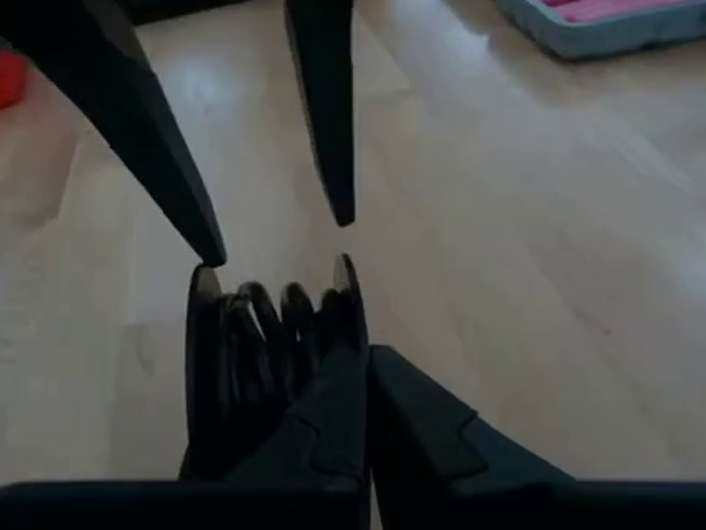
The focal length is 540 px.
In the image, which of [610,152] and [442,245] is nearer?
[442,245]

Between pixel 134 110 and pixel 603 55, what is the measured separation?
31.5 cm

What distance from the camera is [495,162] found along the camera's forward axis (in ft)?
0.907

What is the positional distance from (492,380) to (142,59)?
0.143m

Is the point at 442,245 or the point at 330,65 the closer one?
the point at 330,65

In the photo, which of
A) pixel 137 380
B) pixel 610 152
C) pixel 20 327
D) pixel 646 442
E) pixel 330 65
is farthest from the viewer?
pixel 610 152

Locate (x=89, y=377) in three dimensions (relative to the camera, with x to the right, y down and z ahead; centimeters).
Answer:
(-10.2, 4.3, 20.2)

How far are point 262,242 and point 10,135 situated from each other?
23.3 cm

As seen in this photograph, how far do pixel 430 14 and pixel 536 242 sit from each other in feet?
0.863

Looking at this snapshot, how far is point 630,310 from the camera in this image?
0.665 ft

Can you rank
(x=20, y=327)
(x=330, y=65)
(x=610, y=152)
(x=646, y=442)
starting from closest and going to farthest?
(x=330, y=65), (x=646, y=442), (x=20, y=327), (x=610, y=152)

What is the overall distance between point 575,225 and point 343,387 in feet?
0.605

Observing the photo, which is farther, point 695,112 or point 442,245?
point 695,112

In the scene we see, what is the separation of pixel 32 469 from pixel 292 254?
0.422 feet

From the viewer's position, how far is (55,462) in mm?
176

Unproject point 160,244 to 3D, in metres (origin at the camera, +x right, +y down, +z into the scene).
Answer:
(-0.093, -0.010, 0.256)

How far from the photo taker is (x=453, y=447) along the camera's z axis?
0.067m

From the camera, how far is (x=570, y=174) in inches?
10.39

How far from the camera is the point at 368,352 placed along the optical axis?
0.334ft

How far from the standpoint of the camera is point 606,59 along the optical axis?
0.341 metres

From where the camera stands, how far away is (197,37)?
1.457 ft

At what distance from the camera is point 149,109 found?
11.4 cm

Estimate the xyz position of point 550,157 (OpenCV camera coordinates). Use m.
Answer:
(0.096, -0.053, 0.275)
